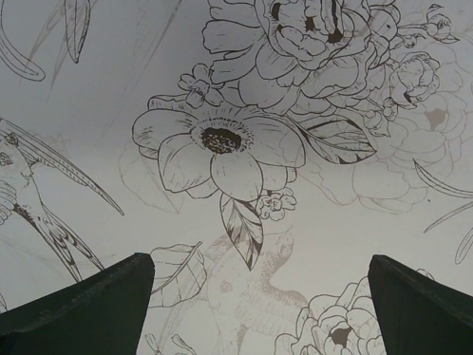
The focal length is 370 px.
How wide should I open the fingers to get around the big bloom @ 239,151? 2.0 inches
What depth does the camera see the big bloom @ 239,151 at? 8.7 inches
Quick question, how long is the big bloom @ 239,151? 3.9 inches
